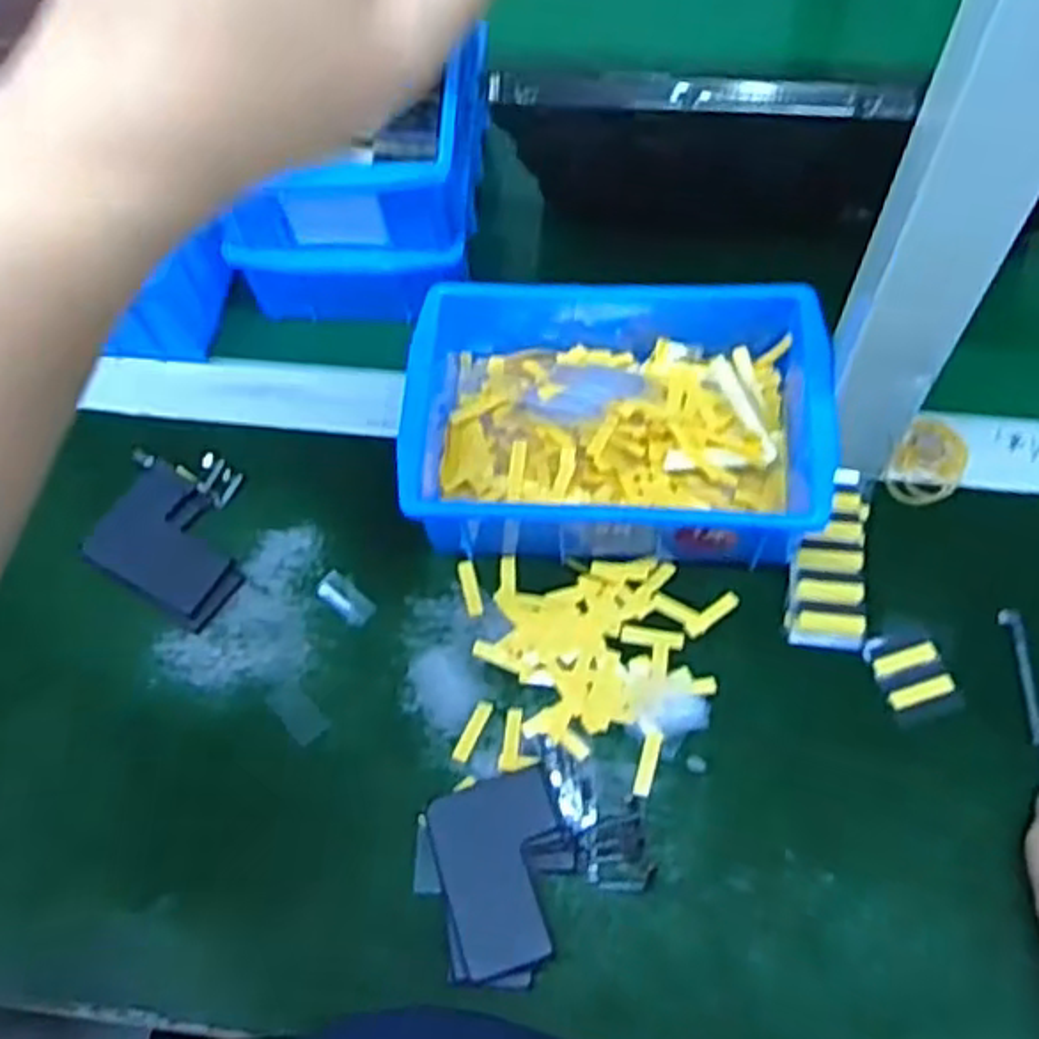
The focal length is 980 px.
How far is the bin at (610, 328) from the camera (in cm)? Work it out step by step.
Edge pixels: (397, 427), (839, 427)
Physical span ≈ 22.8 cm
Span in the image = 839 - 397 = 442 px
Distance = focal length × physical span / span in the image = 980 × 22.8 / 442 = 50.6 cm
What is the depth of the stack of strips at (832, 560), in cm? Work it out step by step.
Edge pixels: (841, 468), (838, 650)
Physical span ≈ 9.1 cm
Span in the image = √((841 - 838)² + (650 - 468)²) = 182 px
Distance = focal length × physical span / span in the image = 980 × 9.1 / 182 = 49.0 cm
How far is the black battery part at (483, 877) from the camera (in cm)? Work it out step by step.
Edge pixels: (483, 780), (519, 972)
Physical span ≈ 8.4 cm
Span in the image = √((519 - 483)² + (972 - 780)²) = 195 px
Distance = focal length × physical span / span in the image = 980 × 8.4 / 195 = 42.2 cm
